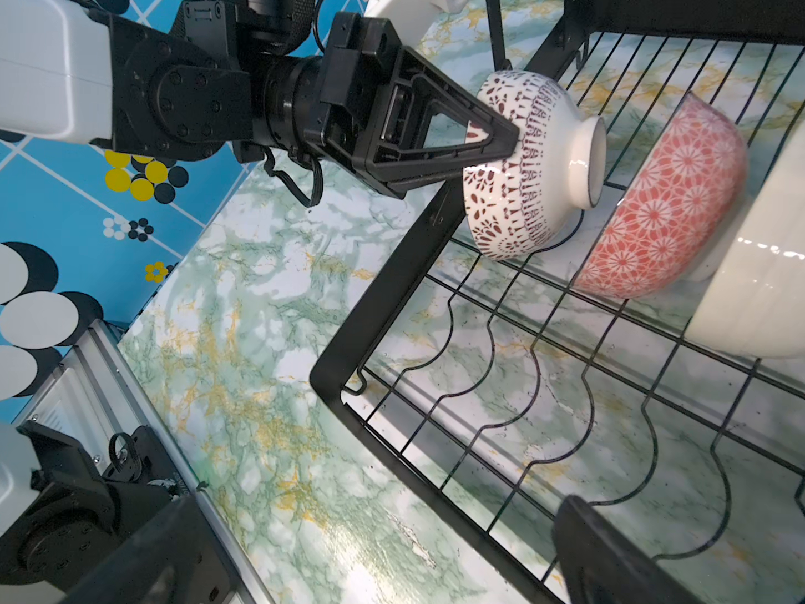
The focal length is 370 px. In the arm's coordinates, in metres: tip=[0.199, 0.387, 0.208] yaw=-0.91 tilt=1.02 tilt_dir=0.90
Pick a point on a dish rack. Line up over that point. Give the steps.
Dish rack: pixel (517, 390)
Spot straight below the gripper: (460, 524)
Error right in the picture ≈ 0.043 m
Error up in the picture ≈ 0.082 m
Picture right, in the arm's axes = (cos(yaw), sin(yaw)) = (cos(-0.91), sin(-0.91)) = (0.614, -0.790)
Picture up, in the arm's axes = (-sin(yaw), cos(yaw)) = (0.790, 0.614)
Move = error right × picture right + error up × picture up = 0.043 × (0.614, -0.790) + 0.082 × (0.790, 0.614) = (0.091, 0.016) m
Target = tip + move = (0.199, 0.387) + (0.091, 0.016) = (0.290, 0.403) m
Length of the move = √(0.091² + 0.016²) = 0.092 m
Lined up already (within 0.02 m)? 0.092 ≥ 0.02, so no
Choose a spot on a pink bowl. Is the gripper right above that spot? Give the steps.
Pink bowl: pixel (687, 184)
Spot straight below the gripper: (460, 524)
Error right in the picture ≈ 0.134 m
Error up in the picture ≈ 0.135 m
Picture right, in the arm's axes = (cos(yaw), sin(yaw)) = (cos(-0.91), sin(-0.91)) = (0.614, -0.790)
Picture up, in the arm's axes = (-sin(yaw), cos(yaw)) = (0.790, 0.614)
Move = error right × picture right + error up × picture up = 0.134 × (0.614, -0.790) + 0.135 × (0.790, 0.614) = (0.189, -0.023) m
Target = tip + move = (0.199, 0.387) + (0.189, -0.023) = (0.388, 0.364) m
Length of the move = √(0.189² + (-0.023)²) = 0.190 m
Lined up (within 0.02 m)? 0.190 ≥ 0.02, so no
